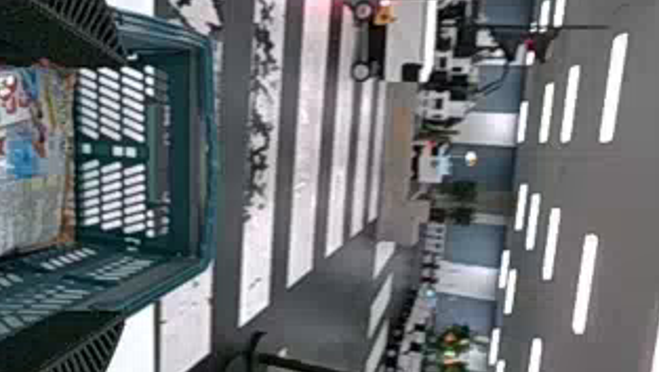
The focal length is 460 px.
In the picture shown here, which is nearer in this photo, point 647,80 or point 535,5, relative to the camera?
point 647,80

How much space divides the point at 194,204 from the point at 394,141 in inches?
263.98

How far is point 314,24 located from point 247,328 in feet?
6.952

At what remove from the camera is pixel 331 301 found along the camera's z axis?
180.33 inches

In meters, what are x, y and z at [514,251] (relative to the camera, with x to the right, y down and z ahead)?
(4.777, 1.699, 12.222)

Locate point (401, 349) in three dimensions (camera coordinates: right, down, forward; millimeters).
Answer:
(1357, 3158, 8861)

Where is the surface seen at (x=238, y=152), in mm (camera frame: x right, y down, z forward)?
(-473, -175, 2350)

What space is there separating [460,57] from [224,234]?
8.275 m

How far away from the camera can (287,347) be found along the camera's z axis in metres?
3.409

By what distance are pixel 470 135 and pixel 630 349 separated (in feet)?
33.806

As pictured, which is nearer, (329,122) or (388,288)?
(329,122)

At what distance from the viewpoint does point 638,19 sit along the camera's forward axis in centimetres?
509.1

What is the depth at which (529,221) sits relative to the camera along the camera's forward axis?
1041.7cm

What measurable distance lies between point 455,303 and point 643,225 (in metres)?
10.720

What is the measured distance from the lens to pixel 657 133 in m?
4.254

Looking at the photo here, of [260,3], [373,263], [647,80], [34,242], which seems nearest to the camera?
[34,242]

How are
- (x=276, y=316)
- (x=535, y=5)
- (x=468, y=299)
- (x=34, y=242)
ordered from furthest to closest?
(x=468, y=299)
(x=535, y=5)
(x=276, y=316)
(x=34, y=242)

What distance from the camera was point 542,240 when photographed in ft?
29.051

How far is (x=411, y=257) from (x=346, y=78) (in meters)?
8.423

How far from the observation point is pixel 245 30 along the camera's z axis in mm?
2287

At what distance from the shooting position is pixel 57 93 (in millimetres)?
354

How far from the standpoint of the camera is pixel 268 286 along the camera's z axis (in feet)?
9.558

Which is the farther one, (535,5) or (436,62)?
(535,5)
